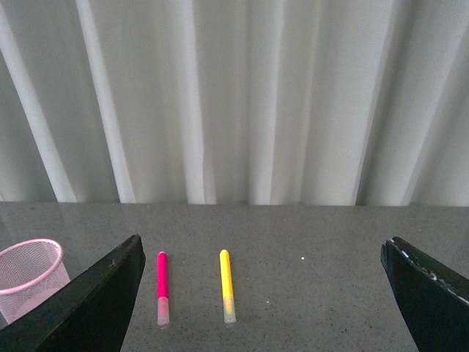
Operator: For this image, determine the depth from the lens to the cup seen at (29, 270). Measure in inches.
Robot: 15.7 inches
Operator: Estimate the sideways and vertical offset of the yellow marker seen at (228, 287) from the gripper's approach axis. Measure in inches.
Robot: left by 0.7 inches, then down by 11.4 inches
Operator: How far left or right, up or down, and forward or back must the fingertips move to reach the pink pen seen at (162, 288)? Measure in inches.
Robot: left by 4.6 inches, then down by 11.4 inches, then forward by 8.6 inches
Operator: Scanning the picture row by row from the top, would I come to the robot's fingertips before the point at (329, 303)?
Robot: yes
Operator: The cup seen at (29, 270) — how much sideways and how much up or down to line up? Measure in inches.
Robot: left by 11.5 inches, then down by 9.4 inches
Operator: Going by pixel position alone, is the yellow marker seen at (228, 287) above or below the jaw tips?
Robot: below
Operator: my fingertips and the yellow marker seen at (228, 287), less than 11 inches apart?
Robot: no
